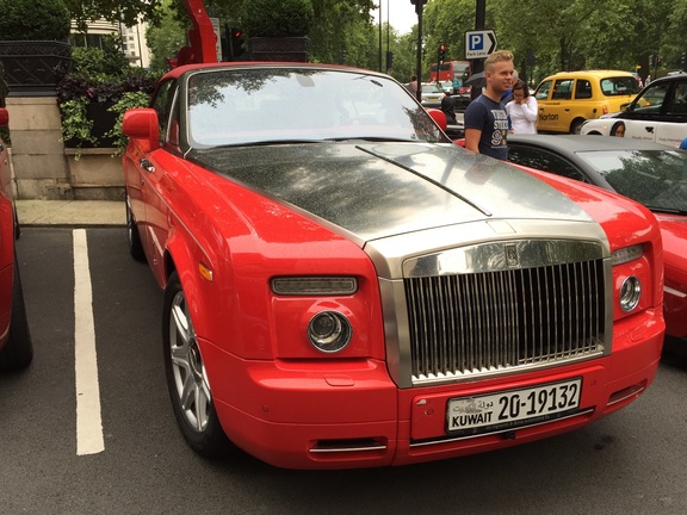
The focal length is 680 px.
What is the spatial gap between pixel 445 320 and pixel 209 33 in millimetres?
9054

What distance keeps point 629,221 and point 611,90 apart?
53.6 ft

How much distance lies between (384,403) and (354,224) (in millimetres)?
651

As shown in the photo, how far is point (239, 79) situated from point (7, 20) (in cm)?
641

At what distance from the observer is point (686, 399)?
12.3ft

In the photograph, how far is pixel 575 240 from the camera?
2.54 m

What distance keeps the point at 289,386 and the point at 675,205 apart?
3543 millimetres

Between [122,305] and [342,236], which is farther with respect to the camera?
[122,305]

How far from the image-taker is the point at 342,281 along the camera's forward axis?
2.34 metres

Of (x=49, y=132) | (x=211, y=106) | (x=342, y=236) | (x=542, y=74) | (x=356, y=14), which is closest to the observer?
(x=342, y=236)

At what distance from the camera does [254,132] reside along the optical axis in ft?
12.6

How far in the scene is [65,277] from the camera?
237 inches

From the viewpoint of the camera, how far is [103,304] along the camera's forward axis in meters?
5.29

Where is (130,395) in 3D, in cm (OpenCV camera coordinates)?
(-118, 76, 375)

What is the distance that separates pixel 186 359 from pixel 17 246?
15.6 feet

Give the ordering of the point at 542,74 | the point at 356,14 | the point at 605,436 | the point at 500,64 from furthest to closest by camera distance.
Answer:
the point at 542,74 > the point at 356,14 > the point at 500,64 > the point at 605,436

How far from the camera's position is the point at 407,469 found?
3.01m

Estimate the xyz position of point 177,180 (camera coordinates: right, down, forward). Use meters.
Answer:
(-0.83, -0.38, 3.38)

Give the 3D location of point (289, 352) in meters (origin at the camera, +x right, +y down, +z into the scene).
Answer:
(-0.19, 0.33, 2.34)

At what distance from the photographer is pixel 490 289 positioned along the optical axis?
2.41 m

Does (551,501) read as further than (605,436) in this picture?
No

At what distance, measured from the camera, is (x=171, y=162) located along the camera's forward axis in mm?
3754

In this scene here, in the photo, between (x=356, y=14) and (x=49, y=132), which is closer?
(x=49, y=132)
